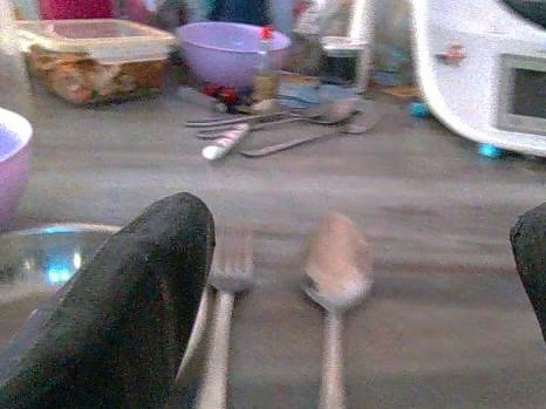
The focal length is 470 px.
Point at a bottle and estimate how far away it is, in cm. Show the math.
Location: (266, 77)
Edges: (264, 98), (270, 27)
Apparent size = √((270 - 264)² + (98 - 27)²) = 71 px
Actual size ≈ 7.9 cm
Depth = focal length · actual size / apparent size = 470 · 7.9 / 71 = 52.3 cm
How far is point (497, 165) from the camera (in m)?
0.457
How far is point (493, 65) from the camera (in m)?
0.477
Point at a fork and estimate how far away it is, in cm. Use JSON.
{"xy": [230, 279], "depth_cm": 25.9}
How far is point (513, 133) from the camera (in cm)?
45.6
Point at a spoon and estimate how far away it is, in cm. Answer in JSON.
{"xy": [340, 256], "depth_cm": 28.0}
